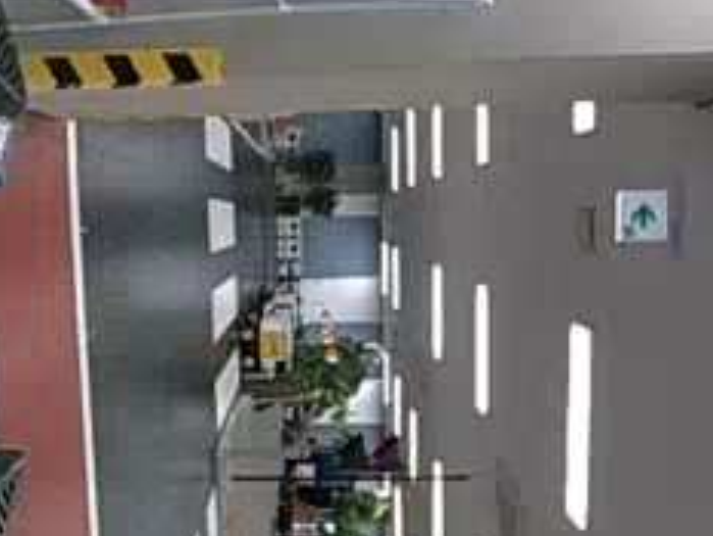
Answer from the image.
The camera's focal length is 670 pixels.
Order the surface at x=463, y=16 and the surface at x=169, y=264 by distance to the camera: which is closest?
surface at x=463, y=16
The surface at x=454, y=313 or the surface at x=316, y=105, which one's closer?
surface at x=316, y=105
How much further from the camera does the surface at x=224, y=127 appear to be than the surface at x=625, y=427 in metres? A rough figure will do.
4.2
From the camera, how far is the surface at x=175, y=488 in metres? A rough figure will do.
4.8
